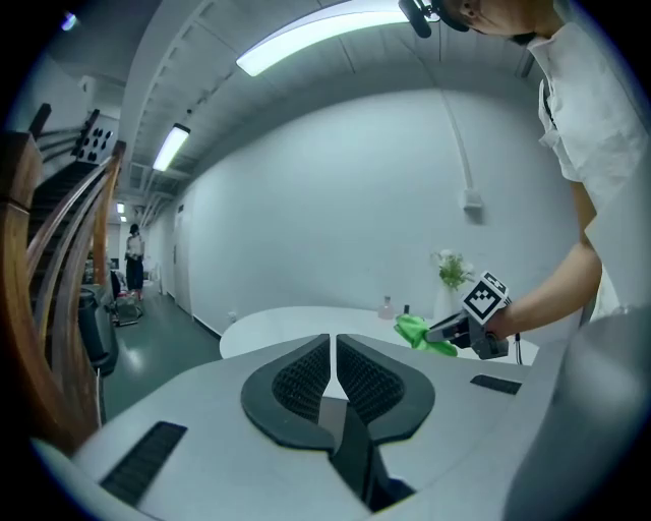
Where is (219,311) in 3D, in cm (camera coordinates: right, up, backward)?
(-120.9, -57.6, -143.8)

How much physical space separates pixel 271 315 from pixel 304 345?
67.8 centimetres

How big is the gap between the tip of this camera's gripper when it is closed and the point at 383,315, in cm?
66.3

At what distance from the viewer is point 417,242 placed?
0.70 metres

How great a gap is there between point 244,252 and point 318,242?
0.73 metres

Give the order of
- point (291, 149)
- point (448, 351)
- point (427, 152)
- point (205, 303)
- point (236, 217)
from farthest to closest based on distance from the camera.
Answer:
point (205, 303) → point (236, 217) → point (291, 149) → point (427, 152) → point (448, 351)

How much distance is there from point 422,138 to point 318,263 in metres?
0.96

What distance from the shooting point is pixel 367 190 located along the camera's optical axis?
31.60 inches

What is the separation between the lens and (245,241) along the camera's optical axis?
1224mm

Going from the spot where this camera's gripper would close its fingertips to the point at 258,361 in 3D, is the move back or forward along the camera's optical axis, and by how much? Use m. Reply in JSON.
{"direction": "back", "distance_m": 0.041}

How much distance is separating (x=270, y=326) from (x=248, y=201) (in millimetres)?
1112

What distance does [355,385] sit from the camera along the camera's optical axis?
0.08 meters

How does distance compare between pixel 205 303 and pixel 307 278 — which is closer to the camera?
pixel 307 278

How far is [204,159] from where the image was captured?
176.7cm

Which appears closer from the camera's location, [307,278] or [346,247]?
[346,247]

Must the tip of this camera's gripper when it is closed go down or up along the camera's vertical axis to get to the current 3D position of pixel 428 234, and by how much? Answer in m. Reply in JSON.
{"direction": "up", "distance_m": 0.178}

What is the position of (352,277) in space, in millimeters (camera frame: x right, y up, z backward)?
(130, -98, -847)

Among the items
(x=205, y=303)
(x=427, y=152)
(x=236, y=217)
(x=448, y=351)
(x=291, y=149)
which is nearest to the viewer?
(x=448, y=351)

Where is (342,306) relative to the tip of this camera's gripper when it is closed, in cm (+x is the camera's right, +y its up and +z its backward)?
(6.9, -22.2, -76.1)

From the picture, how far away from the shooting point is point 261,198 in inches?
45.11

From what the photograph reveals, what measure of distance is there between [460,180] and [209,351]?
8.416 feet

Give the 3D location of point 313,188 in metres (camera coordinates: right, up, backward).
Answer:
(-0.099, 0.461, -0.944)

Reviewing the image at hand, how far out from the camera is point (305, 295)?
3.192 feet

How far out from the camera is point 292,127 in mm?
1034

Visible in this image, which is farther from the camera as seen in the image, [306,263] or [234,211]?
[234,211]

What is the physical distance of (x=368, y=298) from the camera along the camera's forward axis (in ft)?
2.65

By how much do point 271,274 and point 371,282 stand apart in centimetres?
72.3
